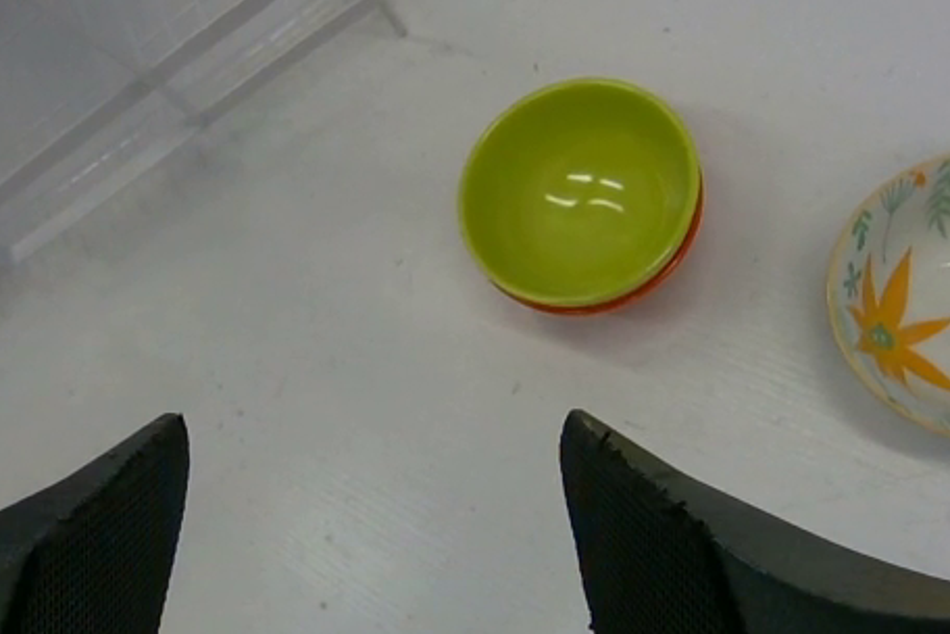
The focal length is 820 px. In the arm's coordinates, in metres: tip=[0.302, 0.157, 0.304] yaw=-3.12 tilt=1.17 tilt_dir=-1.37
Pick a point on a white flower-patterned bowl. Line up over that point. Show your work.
White flower-patterned bowl: pixel (930, 290)
Where the gripper would land: (609, 483)
Error right in the picture ≈ 0.148 m
Error up in the picture ≈ 0.081 m
Picture right, in the arm's axes = (cos(yaw), sin(yaw)) = (cos(-3.12), sin(-3.12)) = (-1.000, -0.022)
Picture up, in the arm's axes = (-sin(yaw), cos(yaw)) = (0.022, -1.000)
Move = error right · picture right + error up · picture up = 0.148 · (-1.000, -0.022) + 0.081 · (0.022, -1.000) = (-0.146, -0.084) m
Goal = tip + move = (0.302, 0.157) + (-0.146, -0.084) = (0.156, 0.073) m
Length of the move = √((-0.146)² + (-0.084)²) = 0.168 m
Lined up to begin with (within 0.02 m)? 0.168 ≥ 0.02, so no
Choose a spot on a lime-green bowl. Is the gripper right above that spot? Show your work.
Lime-green bowl: pixel (582, 182)
Where the gripper would land: (609, 483)
Error right in the picture ≈ 0.001 m
Error up in the picture ≈ 0.147 m
Picture right, in the arm's axes = (cos(yaw), sin(yaw)) = (cos(-3.12), sin(-3.12)) = (-1.000, -0.022)
Picture up, in the arm's axes = (-sin(yaw), cos(yaw)) = (0.022, -1.000)
Move = error right · picture right + error up · picture up = 0.001 · (-1.000, -0.022) + 0.147 · (0.022, -1.000) = (0.002, -0.147) m
Goal = tip + move = (0.302, 0.157) + (0.002, -0.147) = (0.304, 0.010) m
Length of the move = √(0.002² + (-0.147)²) = 0.147 m
Lined up (within 0.02 m)? 0.147 ≥ 0.02, so no
